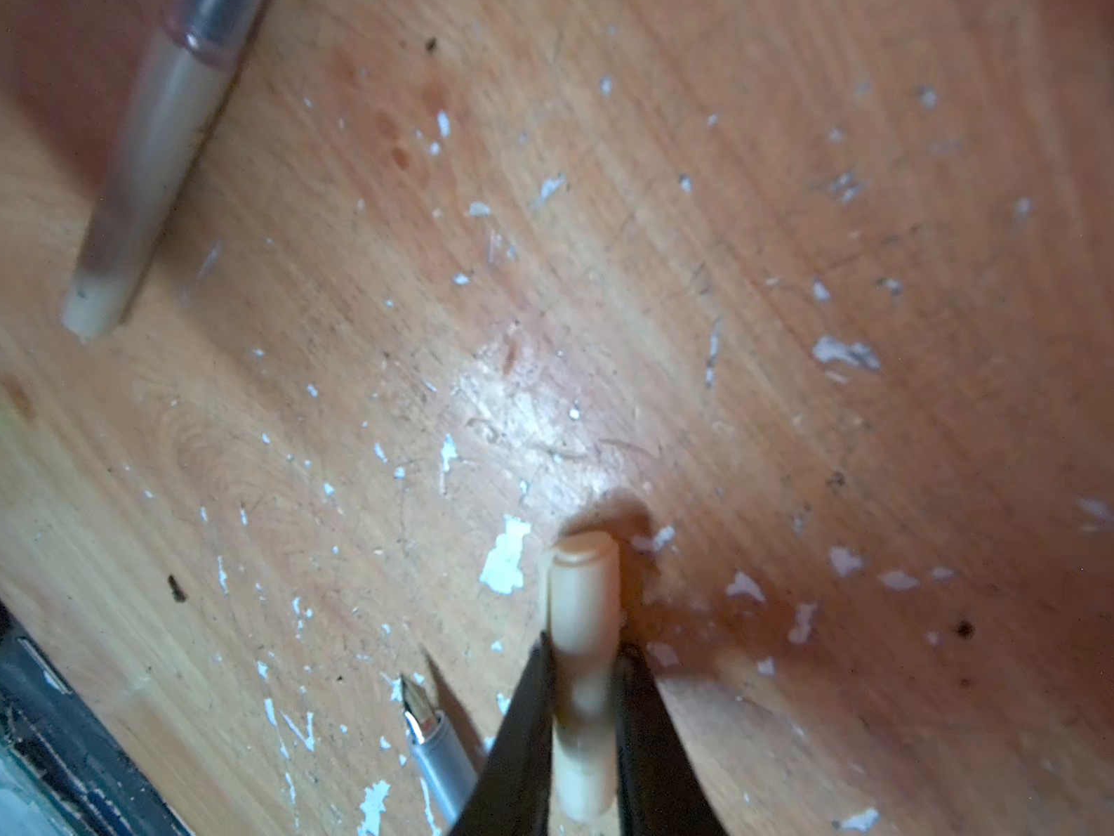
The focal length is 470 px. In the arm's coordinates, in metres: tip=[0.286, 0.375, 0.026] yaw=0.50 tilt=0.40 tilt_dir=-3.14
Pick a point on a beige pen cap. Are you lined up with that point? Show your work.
Beige pen cap: at (579, 582)
Going straight down, the gripper lands at: (579, 670)
Error right in the picture ≈ 0.001 m
Error up in the picture ≈ 0.023 m
Picture right, in the arm's axes = (cos(yaw), sin(yaw)) = (cos(0.50), sin(0.50)) = (0.878, 0.479)
Picture up, in the arm's axes = (-sin(yaw), cos(yaw)) = (-0.479, 0.878)
Move = error right × picture right + error up × picture up = 0.001 × (0.878, 0.479) + 0.023 × (-0.479, 0.878) = (-0.010, 0.021) m
New position = tip + move = (0.286, 0.375) + (-0.010, 0.021) = (0.276, 0.396) m
Length of the move = √((-0.010)² + 0.021²) = 0.023 m
Lined up (within 0.02 m)? 0.023 ≥ 0.02, so no
